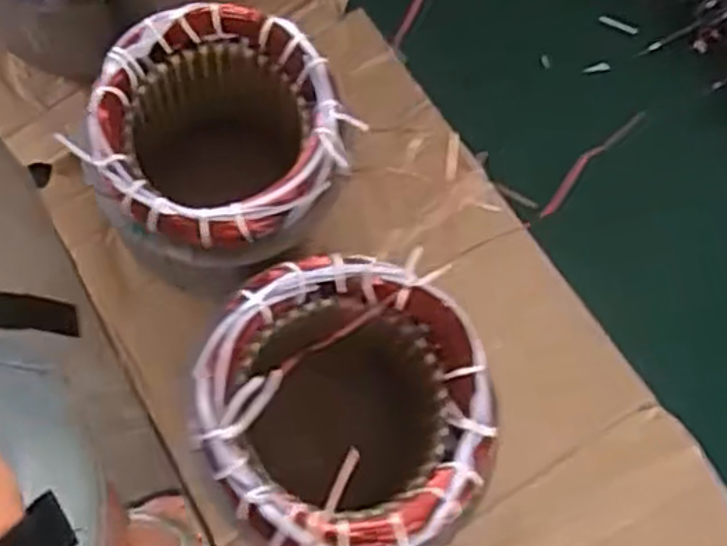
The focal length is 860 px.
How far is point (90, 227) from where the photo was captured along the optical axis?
584mm

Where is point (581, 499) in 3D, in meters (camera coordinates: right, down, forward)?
(0.128, 0.135, 0.594)

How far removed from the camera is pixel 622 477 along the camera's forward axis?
600mm

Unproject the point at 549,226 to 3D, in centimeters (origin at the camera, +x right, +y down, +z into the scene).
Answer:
(12.0, -3.6, 60.6)

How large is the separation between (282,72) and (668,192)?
293mm

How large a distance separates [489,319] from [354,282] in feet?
0.524

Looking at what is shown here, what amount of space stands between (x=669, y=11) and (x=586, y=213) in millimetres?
182

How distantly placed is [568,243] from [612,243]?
0.103 ft

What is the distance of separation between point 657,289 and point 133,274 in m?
0.353

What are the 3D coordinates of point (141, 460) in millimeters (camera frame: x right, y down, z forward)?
(-330, 269, 1272)

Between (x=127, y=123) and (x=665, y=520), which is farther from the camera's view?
(x=665, y=520)

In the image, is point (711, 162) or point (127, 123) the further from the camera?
point (711, 162)

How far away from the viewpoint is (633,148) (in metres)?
0.630

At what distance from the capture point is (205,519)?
56.0cm

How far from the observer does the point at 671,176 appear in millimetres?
635

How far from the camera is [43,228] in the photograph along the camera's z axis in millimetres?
1399

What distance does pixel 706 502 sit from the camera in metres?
0.599

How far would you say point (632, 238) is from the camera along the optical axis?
2.036 feet

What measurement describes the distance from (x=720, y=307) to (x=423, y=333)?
10.12 inches

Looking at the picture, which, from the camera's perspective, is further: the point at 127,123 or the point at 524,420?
the point at 524,420

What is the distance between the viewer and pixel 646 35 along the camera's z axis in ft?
2.185
